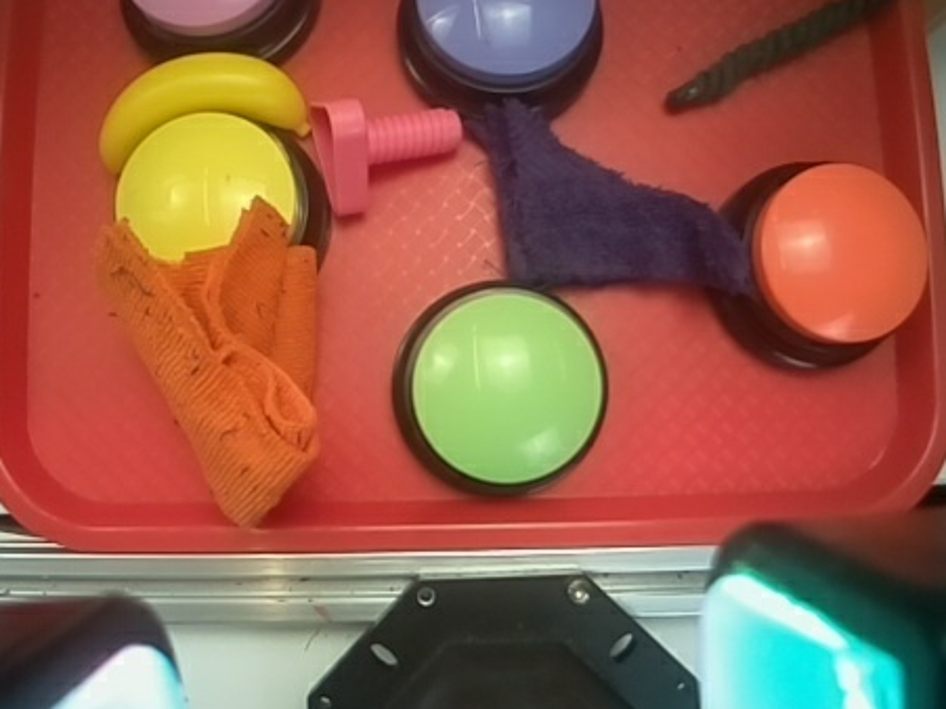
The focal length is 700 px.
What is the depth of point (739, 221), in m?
0.272
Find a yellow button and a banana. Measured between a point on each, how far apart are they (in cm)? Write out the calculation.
Yellow button: at (206, 181), depth ~ 25.3 cm
Banana: at (206, 87), depth ~ 26.5 cm
Offset across the image ~ 4.1 cm
Depth offset = 26.5 - 25.3 = 1.2 cm
Distance = sqrt(offset across the image**2 + depth offset**2) = sqrt(4.1**2 + 1.2**2) = 4.3 cm
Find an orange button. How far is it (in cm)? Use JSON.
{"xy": [837, 254], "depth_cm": 25.8}
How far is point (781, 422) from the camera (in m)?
0.290
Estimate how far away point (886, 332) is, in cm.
26.0
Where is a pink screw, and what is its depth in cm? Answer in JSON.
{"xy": [382, 147], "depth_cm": 27.2}
